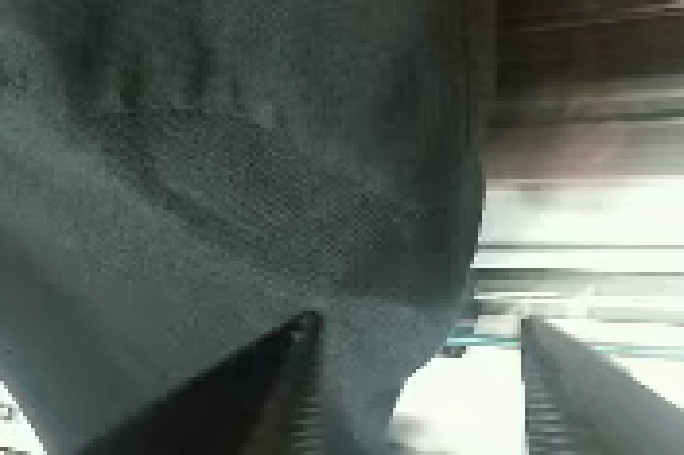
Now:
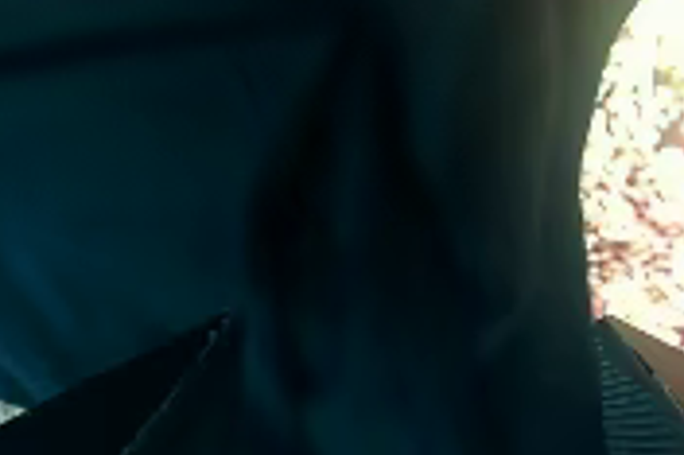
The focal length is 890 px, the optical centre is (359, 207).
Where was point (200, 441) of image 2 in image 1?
on the gripper
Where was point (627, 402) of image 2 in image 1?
on the gripper
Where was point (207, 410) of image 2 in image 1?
on the gripper
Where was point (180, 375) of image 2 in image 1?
on the gripper
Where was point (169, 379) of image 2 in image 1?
on the gripper
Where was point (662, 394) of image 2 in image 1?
on the gripper
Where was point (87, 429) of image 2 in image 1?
on the gripper
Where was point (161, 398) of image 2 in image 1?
on the gripper
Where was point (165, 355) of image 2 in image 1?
on the gripper
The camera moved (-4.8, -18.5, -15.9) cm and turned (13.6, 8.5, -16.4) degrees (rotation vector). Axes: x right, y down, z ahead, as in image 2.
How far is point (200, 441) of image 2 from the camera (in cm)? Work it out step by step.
In image 1: it moves with the camera, so can't triangulate
Depth: about 14.3 cm
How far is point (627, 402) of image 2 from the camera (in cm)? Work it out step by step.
In image 1: it moves with the camera, so can't triangulate
Depth: about 14.7 cm
